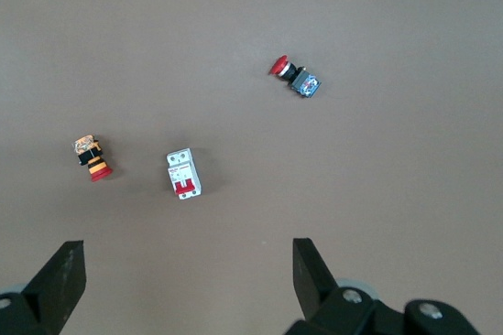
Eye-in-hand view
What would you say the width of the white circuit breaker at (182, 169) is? about 4.2 cm
